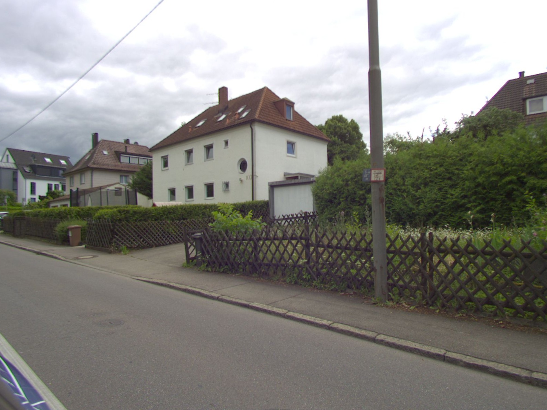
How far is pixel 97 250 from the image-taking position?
13395 millimetres

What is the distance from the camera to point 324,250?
709cm

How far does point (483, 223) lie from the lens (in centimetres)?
812

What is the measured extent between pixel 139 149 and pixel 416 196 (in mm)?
47423

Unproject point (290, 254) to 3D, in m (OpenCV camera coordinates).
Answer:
(0.33, 0.95, 6.80)

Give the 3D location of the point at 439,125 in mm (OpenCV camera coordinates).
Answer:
(7915, -3692, 16063)

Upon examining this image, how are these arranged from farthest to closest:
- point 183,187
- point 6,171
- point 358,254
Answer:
point 6,171 > point 183,187 > point 358,254

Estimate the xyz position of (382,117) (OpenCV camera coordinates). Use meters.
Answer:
(1.71, -1.34, 5.32)

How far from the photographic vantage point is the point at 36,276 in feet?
28.2

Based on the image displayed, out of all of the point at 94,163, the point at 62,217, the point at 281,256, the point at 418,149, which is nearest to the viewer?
the point at 281,256

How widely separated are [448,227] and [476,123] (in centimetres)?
1126

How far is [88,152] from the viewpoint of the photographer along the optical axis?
4622 cm

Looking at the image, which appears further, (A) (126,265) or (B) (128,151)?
(B) (128,151)

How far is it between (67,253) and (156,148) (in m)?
18.6

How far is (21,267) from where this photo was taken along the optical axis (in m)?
10.2

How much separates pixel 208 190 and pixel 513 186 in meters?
22.1

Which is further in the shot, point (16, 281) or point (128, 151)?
point (128, 151)

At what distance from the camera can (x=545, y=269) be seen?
4.02 m

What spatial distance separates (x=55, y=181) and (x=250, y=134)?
63.4 metres

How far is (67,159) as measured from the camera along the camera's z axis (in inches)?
3053

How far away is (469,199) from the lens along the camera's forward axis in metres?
8.17

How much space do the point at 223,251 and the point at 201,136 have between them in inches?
741
